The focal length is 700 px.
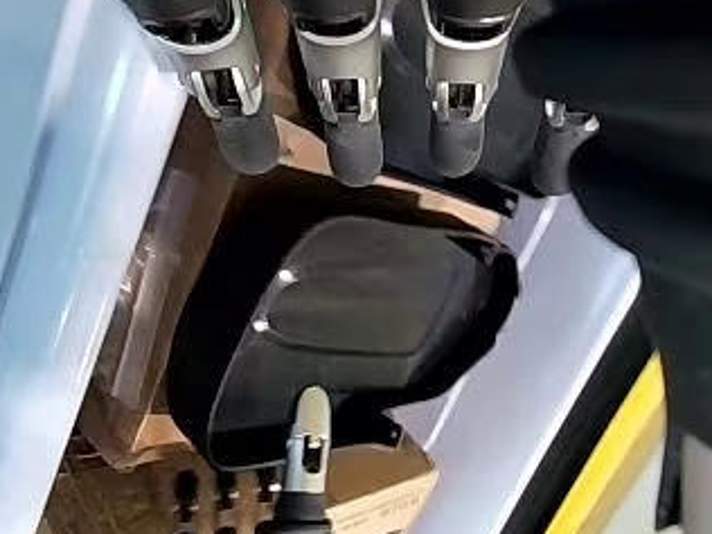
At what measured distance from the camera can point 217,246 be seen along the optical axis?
357 millimetres

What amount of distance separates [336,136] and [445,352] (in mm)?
422

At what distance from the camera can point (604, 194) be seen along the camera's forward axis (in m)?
0.066

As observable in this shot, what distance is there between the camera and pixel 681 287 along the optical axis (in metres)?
0.062

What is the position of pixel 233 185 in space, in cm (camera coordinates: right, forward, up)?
(-5.9, 34.8, 3.9)

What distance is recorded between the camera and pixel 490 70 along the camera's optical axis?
156 millimetres

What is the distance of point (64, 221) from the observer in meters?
0.217

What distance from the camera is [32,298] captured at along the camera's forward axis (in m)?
0.222

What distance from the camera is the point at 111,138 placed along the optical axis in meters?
0.208

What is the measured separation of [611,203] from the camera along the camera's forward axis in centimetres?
6.6

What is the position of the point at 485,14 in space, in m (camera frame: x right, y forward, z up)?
(0.024, 0.133, 0.047)

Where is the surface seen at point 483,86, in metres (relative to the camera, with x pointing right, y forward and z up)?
(0.029, 0.161, 0.040)

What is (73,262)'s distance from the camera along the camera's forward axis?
0.715ft
